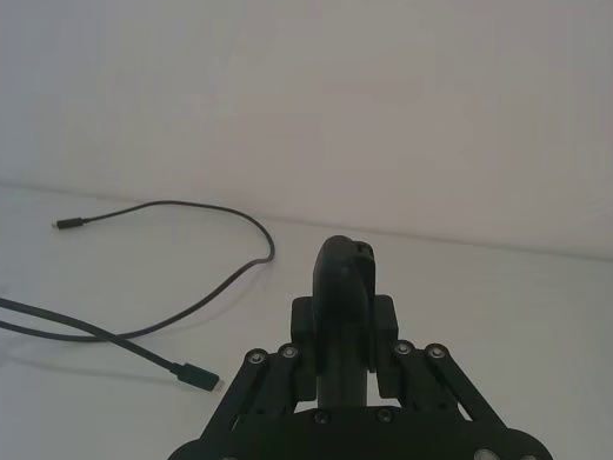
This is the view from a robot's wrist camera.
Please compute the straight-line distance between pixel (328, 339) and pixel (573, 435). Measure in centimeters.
23.9 centimeters.
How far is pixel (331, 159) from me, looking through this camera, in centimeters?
53.4 centimeters.
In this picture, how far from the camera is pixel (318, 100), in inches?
19.8 inches.
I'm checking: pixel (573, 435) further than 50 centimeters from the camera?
No.
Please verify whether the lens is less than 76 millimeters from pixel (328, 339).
No.
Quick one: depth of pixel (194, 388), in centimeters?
34.2 centimeters.
